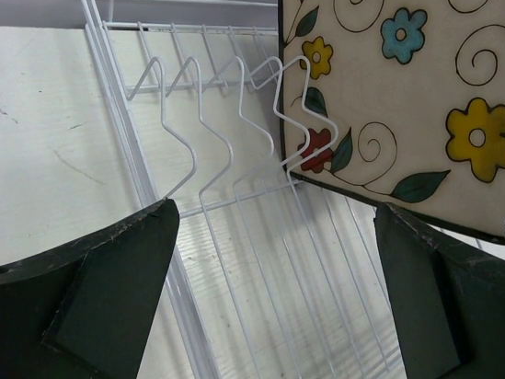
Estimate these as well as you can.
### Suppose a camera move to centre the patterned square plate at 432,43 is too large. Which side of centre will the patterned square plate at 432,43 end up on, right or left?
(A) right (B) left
(B)

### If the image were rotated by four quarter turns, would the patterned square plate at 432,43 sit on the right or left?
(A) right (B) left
(A)

